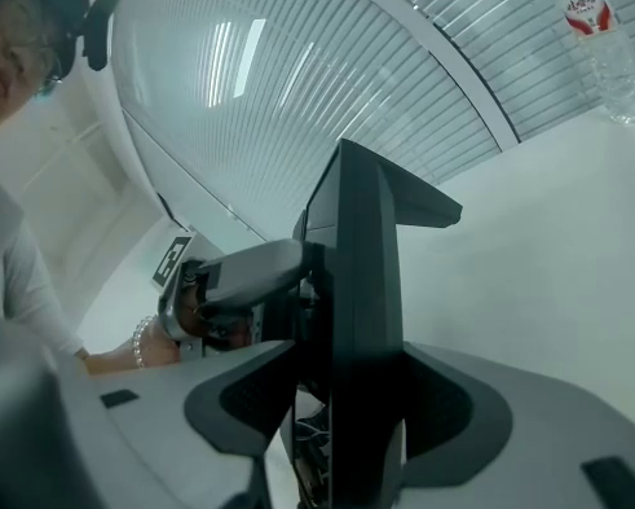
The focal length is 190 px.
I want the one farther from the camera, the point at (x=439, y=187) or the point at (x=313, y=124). point at (x=313, y=124)
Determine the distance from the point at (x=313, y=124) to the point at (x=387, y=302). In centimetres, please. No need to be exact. 49
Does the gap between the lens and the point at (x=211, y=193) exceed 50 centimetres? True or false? True.
